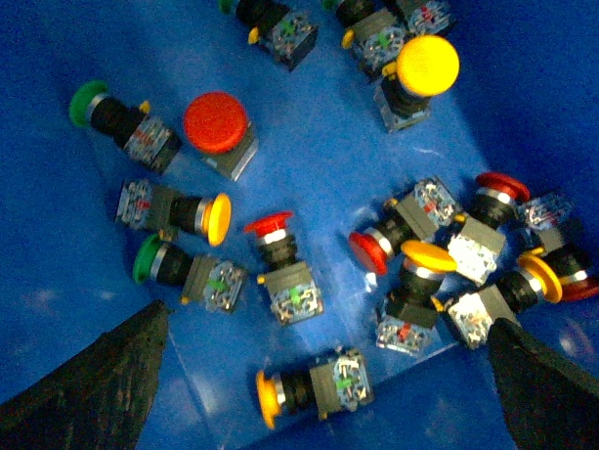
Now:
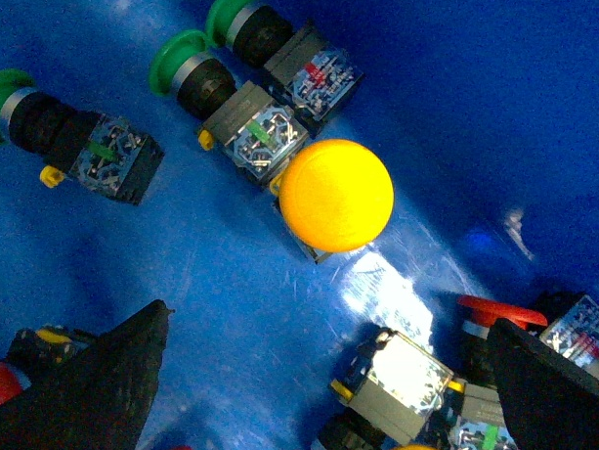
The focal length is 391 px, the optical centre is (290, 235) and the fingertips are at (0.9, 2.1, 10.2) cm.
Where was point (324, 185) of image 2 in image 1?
[420, 57]
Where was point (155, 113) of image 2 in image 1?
[316, 20]
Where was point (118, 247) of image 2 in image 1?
[270, 93]
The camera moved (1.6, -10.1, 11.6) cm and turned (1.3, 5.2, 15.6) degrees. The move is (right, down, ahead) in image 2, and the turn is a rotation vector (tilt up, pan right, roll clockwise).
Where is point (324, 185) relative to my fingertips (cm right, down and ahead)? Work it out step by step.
Same point in image 1: (420, 57)
Lens distortion: small
With the camera's turn undone = (420, 57) rotated by (-1.3, -5.2, -15.6) degrees = (332, 48)
Shift in y = 48 - 185 = -137 px
Pixels from centre = 48 - 235 = -187 px
Depth = (focal length * move down - pixels from centre * move ahead) / shift = (391 * (-10.1) - (-187) * 11.6) / (-137) = (-3949.1 - (-2169.2)) / (-137) = -1779.9 / (-137) = 13.0 cm
Right of the camera = (x - centre x) * depth / focal length = (324 - 290) * 13.0 / 391 = 1.1 cm
Down from the camera = (y - centre y) * depth / focal length = (185 - 235) * 13.0 / 391 = -1.7 cm
Offset = (right, down, depth) - fingertips = (1.1, -1.7, 13.0) - (0.9, 2.1, 10.2) = (0.2, -3.8, 2.8) cm
Is that point where the fingertips would close? no
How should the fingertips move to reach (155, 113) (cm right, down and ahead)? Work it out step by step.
Same point in image 1: (316, 20)
Lens distortion: small
With the camera's turn undone = (316, 20) rotated by (-1.3, -5.2, -15.6) degrees = (224, 36)
Shift in y = 36 - 113 = -77 px
Pixels from centre = 36 - 235 = -199 px
Depth = (focal length * move down - pixels from centre * move ahead) / shift = (391 * (-10.1) - (-199) * 11.6) / (-77) = (-3949.1 - (-2308.4)) / (-77) = -1640.7 / (-77) = 21.3 cm
Right of the camera = (x - centre x) * depth / focal length = (155 - 290) * 21.3 / 391 = -7.4 cm
Down from the camera = (y - centre y) * depth / focal length = (113 - 235) * 21.3 / 391 = -6.6 cm
Offset = (right, down, depth) - fingertips = (-7.4, -6.6, 21.3) - (0.9, 2.1, 10.2) = (-8.3, -8.7, 11.1) cm
Is that point where the fingertips would close? no
